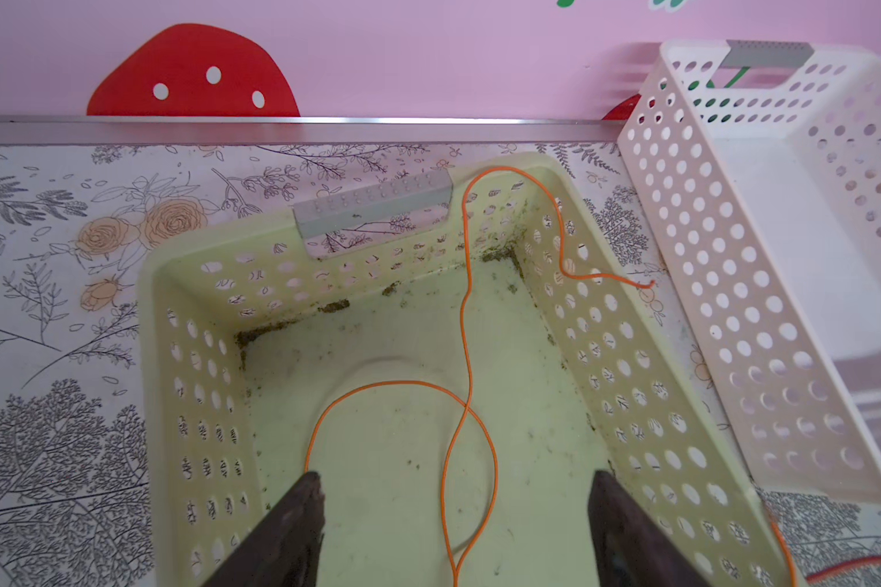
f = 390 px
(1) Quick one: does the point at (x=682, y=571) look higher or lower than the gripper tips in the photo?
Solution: lower
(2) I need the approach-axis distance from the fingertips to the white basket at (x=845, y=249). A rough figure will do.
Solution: 24 centimeters
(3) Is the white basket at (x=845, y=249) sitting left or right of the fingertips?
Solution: right
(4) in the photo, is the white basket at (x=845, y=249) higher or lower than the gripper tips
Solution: higher
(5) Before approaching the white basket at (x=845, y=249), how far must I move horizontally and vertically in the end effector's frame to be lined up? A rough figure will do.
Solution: right by 34 centimeters, then down by 5 centimeters
